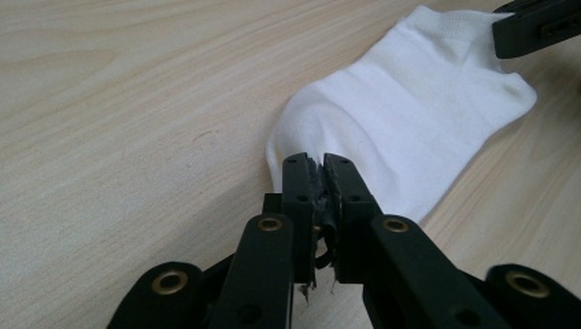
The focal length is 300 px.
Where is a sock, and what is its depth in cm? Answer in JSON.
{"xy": [406, 111], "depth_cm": 15.9}
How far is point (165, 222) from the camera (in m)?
0.11
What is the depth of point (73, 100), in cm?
12.4
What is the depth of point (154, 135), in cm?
12.6
